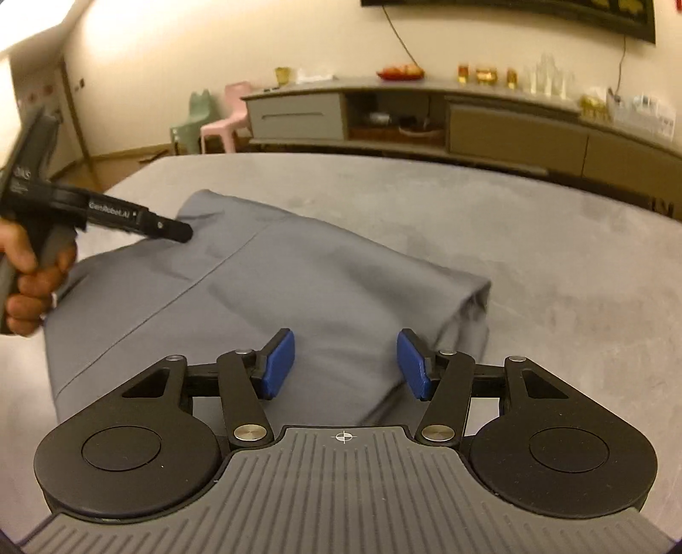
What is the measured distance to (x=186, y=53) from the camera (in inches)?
67.67

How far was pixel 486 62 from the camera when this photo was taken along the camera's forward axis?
3.738ft

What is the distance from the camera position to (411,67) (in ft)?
4.214

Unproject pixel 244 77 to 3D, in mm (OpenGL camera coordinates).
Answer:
(-674, 1311, -1709)

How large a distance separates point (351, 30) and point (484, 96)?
0.817 metres

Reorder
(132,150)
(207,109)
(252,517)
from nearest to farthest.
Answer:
(252,517) < (207,109) < (132,150)

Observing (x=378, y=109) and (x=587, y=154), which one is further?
(x=378, y=109)

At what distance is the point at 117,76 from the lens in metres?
2.076

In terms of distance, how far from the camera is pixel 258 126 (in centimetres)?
154.5

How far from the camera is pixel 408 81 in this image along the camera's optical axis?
1283mm

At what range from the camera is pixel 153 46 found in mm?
1750

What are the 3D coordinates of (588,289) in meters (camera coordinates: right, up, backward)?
(0.196, -0.010, -0.203)

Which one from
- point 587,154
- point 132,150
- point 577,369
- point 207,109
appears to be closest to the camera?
point 577,369

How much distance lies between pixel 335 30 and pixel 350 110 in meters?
0.557

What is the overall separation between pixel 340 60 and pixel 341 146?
0.560 metres

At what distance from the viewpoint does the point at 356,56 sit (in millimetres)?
1392

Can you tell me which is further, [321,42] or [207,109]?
[207,109]

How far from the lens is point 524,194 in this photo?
0.307m

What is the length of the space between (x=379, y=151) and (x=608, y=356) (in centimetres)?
137.9

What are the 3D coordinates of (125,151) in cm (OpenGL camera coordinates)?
(-240.7, 135.9, -263.5)

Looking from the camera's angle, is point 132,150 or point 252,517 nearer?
point 252,517

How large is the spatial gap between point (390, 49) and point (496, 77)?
0.546 metres

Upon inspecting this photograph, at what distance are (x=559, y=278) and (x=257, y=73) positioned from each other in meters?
2.076
